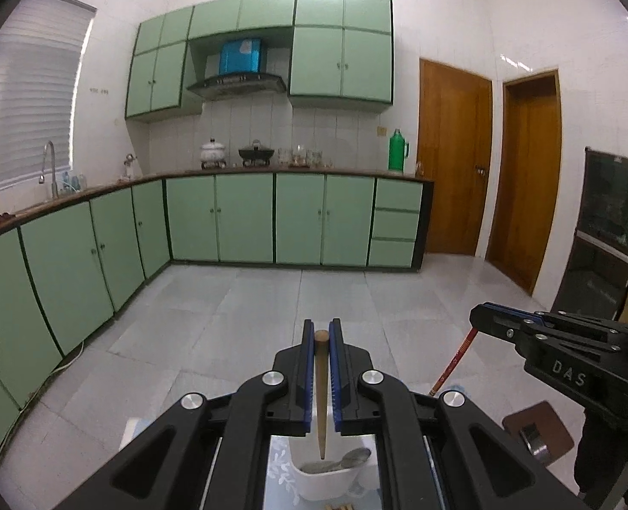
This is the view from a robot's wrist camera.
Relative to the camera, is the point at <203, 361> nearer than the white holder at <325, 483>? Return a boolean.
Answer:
False
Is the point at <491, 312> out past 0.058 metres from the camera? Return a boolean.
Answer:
True
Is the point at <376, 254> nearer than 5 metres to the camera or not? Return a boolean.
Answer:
True
